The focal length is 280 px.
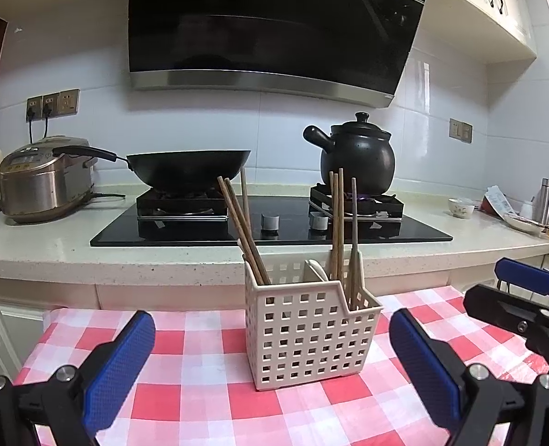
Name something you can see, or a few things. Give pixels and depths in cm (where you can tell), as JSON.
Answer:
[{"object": "counter", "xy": [20, 248]}, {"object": "red-and-white checked tablecloth", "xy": [227, 437], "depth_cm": 22.2}, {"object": "black clay pot", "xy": [359, 156], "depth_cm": 67.6}, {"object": "white perforated utensil basket", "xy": [308, 336], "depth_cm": 27.9}, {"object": "wok", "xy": [186, 167], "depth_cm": 56.9}]

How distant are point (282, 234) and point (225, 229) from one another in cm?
11.4

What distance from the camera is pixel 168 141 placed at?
901 mm

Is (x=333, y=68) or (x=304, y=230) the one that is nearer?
(x=304, y=230)

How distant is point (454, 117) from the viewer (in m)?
1.094

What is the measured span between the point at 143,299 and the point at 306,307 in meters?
0.296

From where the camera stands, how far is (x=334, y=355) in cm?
29.8

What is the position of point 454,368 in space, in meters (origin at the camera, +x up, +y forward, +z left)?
(-0.045, 0.068, -0.057)

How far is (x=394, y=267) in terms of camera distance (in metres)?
0.488

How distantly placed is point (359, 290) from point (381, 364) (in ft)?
0.381

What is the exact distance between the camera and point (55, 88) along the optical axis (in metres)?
0.739

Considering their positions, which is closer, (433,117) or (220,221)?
(220,221)

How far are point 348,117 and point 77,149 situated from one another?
2.970 ft

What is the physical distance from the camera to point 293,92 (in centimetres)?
90.8

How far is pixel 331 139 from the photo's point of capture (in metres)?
0.698

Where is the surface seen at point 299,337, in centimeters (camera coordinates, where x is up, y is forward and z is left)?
(-11.7, 27.6, -2.6)

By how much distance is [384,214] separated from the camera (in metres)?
0.736

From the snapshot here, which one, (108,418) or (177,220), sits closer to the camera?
(108,418)
